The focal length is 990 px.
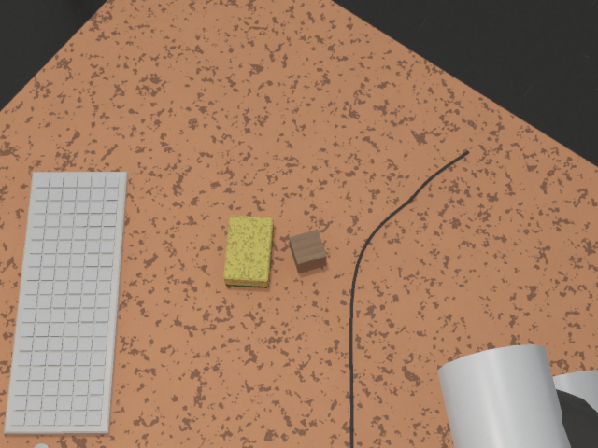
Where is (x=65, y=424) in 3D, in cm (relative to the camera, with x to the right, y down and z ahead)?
(-29.0, 25.0, 124.2)

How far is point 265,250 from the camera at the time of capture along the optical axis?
51.33 inches

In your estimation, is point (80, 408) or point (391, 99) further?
point (391, 99)

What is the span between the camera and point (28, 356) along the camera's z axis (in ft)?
4.182

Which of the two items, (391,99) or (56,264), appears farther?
(391,99)

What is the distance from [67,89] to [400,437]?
680 mm

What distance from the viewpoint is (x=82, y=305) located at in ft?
4.258

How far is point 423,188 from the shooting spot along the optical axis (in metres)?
1.369

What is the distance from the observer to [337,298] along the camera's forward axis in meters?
1.313

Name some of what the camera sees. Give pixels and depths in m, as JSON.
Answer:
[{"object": "cube", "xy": [307, 251], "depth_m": 1.296}, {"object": "keyboard", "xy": [68, 305], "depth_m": 1.298}, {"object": "sponge", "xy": [249, 251], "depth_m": 1.304}]

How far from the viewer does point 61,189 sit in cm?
136.2

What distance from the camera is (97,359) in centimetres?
127.1

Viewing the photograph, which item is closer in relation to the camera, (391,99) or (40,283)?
(40,283)

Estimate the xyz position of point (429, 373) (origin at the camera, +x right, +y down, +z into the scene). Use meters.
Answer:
(0.168, 0.194, 1.274)

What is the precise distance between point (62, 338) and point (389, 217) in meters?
0.461

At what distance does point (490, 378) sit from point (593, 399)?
0.237 m

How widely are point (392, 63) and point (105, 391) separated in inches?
24.26

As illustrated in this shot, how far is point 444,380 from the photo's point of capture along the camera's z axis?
0.918m
